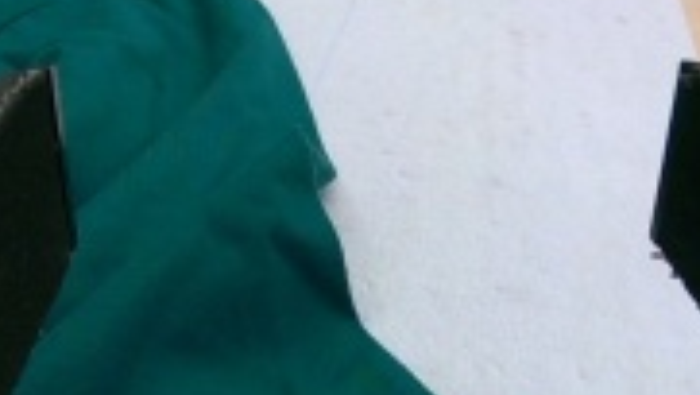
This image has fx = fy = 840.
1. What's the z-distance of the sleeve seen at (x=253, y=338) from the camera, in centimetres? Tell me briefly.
From the viewpoint of this photo, the sleeve seen at (x=253, y=338) is 17.0 cm away.
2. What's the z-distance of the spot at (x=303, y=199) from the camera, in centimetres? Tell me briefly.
From the viewpoint of this photo, the spot at (x=303, y=199) is 18.1 cm away.
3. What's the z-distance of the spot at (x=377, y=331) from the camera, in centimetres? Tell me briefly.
From the viewpoint of this photo, the spot at (x=377, y=331) is 18.2 cm away.
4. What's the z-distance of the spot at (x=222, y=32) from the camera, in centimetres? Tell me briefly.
From the viewpoint of this photo, the spot at (x=222, y=32) is 26.8 cm away.
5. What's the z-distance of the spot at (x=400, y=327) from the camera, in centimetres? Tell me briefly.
From the viewpoint of this photo, the spot at (x=400, y=327) is 18.3 cm away.
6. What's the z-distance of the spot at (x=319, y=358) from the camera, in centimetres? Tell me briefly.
From the viewpoint of this photo, the spot at (x=319, y=358) is 17.2 cm away.
